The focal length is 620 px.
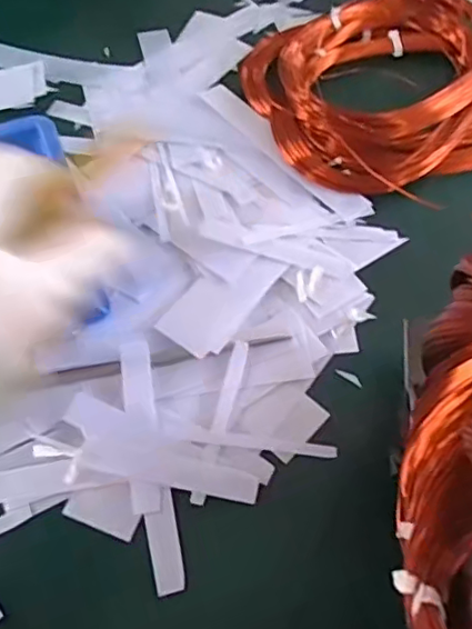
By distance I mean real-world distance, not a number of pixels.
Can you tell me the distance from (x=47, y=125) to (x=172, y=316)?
11.2 centimetres

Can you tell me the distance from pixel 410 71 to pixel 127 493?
1.052 feet

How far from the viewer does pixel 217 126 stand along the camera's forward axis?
1.246ft

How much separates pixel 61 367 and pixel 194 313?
69mm

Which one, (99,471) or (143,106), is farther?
(143,106)

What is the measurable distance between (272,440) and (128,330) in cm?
8.9

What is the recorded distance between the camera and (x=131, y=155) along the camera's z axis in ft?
1.216

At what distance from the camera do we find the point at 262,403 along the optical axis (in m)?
0.296

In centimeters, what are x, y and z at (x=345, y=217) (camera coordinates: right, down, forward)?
(6.2, -5.4, 34.9)

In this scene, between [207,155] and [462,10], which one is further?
[462,10]

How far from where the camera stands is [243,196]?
353mm

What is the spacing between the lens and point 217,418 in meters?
0.291

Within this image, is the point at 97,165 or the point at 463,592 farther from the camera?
the point at 97,165

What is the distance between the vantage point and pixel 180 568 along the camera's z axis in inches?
10.34

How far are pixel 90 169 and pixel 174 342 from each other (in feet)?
0.420

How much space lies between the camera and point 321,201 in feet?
1.161

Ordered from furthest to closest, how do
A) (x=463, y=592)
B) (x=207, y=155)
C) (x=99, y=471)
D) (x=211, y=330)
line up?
(x=207, y=155) → (x=211, y=330) → (x=99, y=471) → (x=463, y=592)

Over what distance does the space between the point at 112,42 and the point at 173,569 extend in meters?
0.338

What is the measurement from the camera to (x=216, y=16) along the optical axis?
1.439 ft

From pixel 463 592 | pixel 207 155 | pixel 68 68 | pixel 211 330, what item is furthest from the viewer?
pixel 68 68

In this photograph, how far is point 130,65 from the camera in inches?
16.24

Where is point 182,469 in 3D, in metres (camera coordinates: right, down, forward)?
(-0.024, 0.070, 0.280)

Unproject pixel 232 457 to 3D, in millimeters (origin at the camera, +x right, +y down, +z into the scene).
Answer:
(-1, 65, 283)
